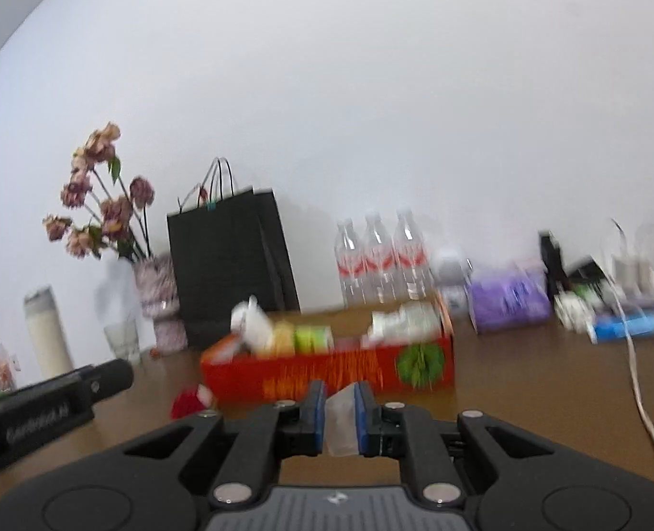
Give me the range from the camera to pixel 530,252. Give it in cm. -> About 67.7 cm.
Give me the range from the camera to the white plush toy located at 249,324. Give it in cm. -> About 53.5 cm.
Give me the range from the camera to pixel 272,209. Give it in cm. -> About 76.9 cm.
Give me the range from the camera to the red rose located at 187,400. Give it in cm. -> About 38.6 cm.
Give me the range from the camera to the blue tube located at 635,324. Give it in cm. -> About 35.6 cm.
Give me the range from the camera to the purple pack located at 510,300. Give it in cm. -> About 52.4 cm.
